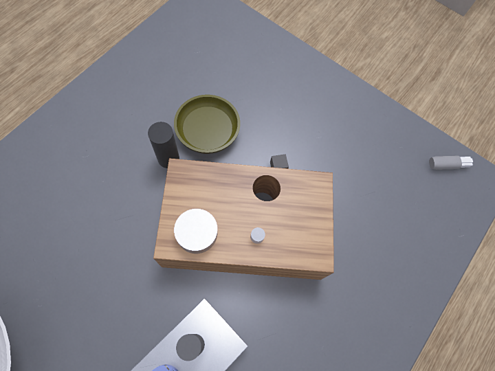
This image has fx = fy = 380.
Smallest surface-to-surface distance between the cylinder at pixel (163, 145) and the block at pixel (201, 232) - 0.5 inches
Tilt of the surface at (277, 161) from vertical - 89°
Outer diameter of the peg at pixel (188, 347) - 0.8 inches
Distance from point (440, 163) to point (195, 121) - 12.0 inches
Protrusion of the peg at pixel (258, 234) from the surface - 0.4 inches
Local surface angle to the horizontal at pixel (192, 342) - 0°
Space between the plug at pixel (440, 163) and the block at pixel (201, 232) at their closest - 5.7 inches
